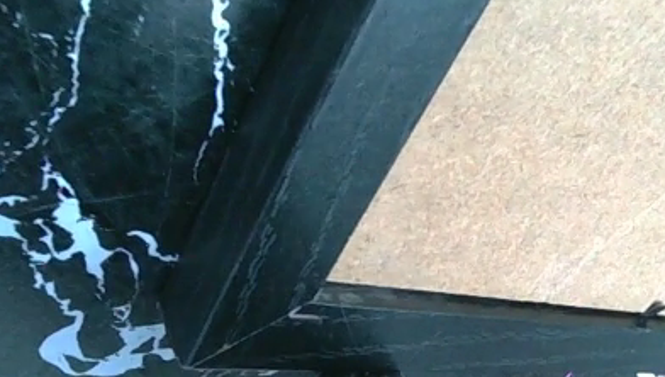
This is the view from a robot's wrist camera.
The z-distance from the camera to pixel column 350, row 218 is 0.107 metres.
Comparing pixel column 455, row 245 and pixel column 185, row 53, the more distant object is pixel column 455, row 245.
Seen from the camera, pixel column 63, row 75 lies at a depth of 0.088 metres.
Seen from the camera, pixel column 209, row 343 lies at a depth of 0.109 metres.
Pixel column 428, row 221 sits 0.118 metres from the camera.
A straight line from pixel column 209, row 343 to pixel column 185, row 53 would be 0.043 metres long.
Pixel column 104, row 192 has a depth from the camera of 0.099 metres.
